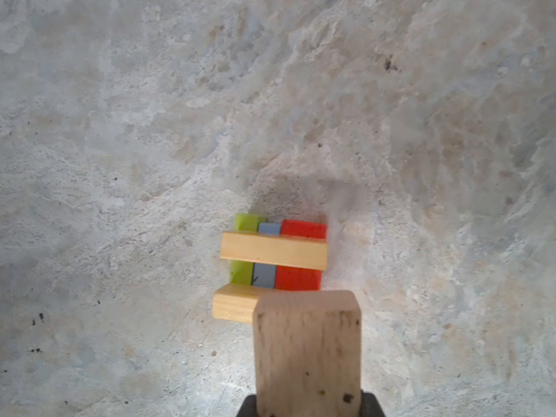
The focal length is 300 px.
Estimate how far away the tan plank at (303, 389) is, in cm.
8.1
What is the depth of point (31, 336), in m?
0.24
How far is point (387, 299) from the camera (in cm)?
22.4
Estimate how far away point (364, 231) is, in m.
0.22
